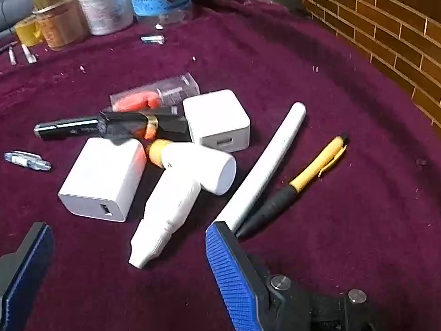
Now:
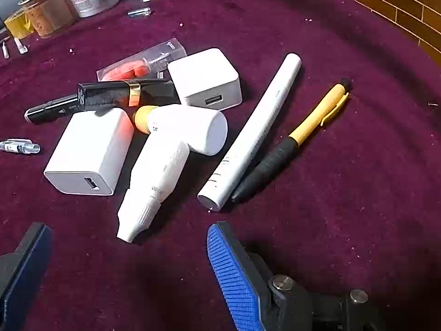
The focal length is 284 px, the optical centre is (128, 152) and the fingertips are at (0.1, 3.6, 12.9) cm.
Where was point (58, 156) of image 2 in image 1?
[72, 179]
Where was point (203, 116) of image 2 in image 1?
[216, 158]
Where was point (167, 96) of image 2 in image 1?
[179, 132]
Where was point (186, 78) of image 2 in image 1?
[200, 118]
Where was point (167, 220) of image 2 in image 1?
[176, 250]
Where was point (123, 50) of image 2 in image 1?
[136, 77]
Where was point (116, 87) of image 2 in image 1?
[135, 119]
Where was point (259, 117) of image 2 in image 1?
[265, 162]
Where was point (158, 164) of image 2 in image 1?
[172, 199]
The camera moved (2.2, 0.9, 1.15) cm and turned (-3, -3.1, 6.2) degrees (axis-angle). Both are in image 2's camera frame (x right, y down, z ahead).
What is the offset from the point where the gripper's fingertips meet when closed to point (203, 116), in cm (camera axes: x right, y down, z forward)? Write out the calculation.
Match in image 1: (216, 158)
Lens distortion: small
Corrected for the turn = (216, 158) rotated by (3, 3.1, -6.2) degrees = (233, 133)
Disparity in x = 233 - 203 = 30 px
Pixels from centre = 233 - 128 = 105 px
Depth = (focal length * move right - pixels from centre * move ahead) / disparity = (284 * 2.2 - 105 * 1.15) / 30 = (624.8 - 120.75) / 30 = 504.05 / 30 = 16.8 cm
Right of the camera ~ 4.6 cm
Down from the camera ~ -2.2 cm
Offset = (right, down, depth) - fingertips = (4.6, -2.2, 16.8) - (0.1, 3.6, 12.9) = (4.5, -5.8, 3.9) cm
If I closed now, would that point be between the fingertips? no
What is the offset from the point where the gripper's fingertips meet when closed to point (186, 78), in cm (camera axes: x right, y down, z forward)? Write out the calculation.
Match in image 1: (200, 118)
Lens distortion: small
Corrected for the turn = (200, 118) rotated by (3, 3.1, -6.2) degrees = (212, 94)
Disparity in x = 212 - 186 = 26 px
Pixels from centre = 212 - 128 = 84 px
Depth = (focal length * move right - pixels from centre * move ahead) / disparity = (284 * 2.2 - 84 * 1.15) / 26 = (624.8 - 96.6) / 26 = 528.2 / 26 = 20.3 cm
Right of the camera ~ 4.3 cm
Down from the camera ~ -5.5 cm
Offset = (right, down, depth) - fingertips = (4.3, -5.5, 20.3) - (0.1, 3.6, 12.9) = (4.2, -9.1, 7.4) cm
If I closed now, would that point be between the fingertips? no
